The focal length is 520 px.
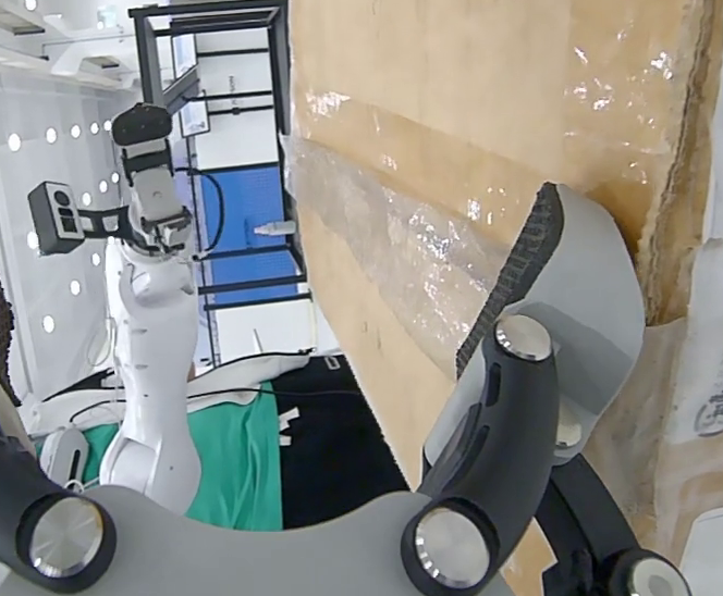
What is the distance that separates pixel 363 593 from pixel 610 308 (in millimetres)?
55

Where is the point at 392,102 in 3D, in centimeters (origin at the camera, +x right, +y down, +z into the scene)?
(1.1, -6.9, 18.2)

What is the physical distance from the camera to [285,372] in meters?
0.954

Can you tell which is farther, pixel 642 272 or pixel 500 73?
pixel 500 73

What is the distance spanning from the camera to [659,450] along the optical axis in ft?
0.359

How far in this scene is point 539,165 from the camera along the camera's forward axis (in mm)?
116

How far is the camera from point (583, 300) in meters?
0.087

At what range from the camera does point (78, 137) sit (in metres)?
5.830

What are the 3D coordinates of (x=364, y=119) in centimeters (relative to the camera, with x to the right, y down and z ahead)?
(0.0, -7.4, 21.3)

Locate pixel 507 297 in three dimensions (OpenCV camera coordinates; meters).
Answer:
(0.024, 0.000, 0.093)

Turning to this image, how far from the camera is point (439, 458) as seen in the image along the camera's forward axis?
0.085 metres

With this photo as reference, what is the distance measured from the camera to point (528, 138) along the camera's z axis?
11.7 centimetres

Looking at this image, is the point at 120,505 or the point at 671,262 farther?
the point at 671,262

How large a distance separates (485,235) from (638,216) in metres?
0.050

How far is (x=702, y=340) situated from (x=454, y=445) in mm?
54

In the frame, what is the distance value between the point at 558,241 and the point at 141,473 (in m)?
0.698

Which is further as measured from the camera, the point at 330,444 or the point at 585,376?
the point at 330,444

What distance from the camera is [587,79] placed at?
9.6cm

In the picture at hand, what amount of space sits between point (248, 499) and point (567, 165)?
84.9 centimetres

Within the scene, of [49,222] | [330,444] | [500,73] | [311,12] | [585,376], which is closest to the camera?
[585,376]

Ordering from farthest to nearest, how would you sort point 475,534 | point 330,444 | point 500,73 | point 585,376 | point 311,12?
point 330,444, point 311,12, point 500,73, point 585,376, point 475,534

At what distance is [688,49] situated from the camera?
0.274ft

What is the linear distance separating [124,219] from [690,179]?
21.01 inches
